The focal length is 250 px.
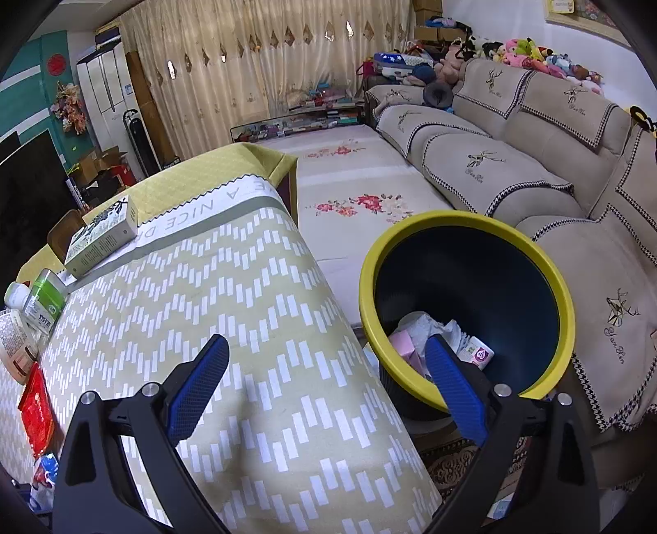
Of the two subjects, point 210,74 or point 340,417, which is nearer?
point 340,417

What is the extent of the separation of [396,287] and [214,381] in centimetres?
25.6

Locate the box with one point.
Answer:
[103,236]

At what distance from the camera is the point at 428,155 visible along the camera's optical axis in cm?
111.3

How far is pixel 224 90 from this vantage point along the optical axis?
200.0cm

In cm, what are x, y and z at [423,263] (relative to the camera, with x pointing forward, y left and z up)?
(30.6, -12.5, 0.8)

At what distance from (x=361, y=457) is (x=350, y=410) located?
0.085ft

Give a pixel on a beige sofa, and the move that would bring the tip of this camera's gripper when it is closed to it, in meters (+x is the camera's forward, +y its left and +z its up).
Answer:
(513, 164), offset (0.628, -0.767, 0.463)

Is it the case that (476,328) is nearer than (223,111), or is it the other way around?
(476,328)

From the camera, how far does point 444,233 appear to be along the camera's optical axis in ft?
0.933

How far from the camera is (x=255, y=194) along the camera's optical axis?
25.1cm

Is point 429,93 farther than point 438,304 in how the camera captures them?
Yes

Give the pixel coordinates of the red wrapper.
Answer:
(37,407)

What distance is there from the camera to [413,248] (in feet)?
0.938

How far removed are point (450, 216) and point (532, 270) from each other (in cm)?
12.5

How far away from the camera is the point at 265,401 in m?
0.119

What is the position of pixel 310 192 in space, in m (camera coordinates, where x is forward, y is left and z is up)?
(1.286, 0.085, 0.400)

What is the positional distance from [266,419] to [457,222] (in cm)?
28.4

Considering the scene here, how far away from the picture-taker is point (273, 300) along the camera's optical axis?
0.165m

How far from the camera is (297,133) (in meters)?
2.084
